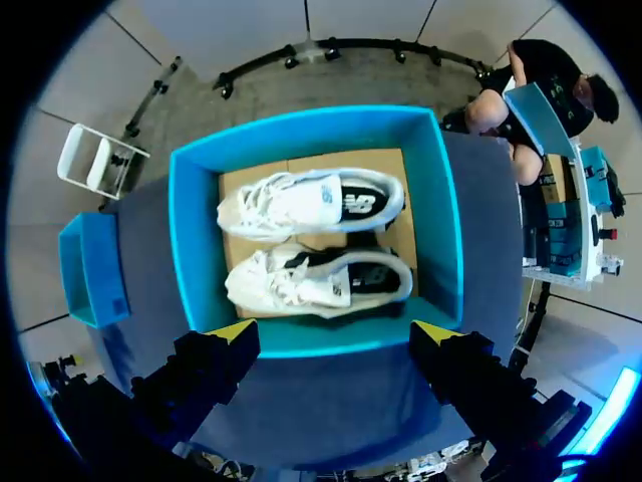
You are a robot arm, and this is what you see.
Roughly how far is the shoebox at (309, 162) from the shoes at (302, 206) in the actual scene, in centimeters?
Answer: 13.5 centimeters
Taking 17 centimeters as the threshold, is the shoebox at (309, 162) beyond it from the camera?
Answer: yes
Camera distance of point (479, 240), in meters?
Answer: 0.372 meters
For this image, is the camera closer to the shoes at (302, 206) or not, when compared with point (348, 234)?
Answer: yes
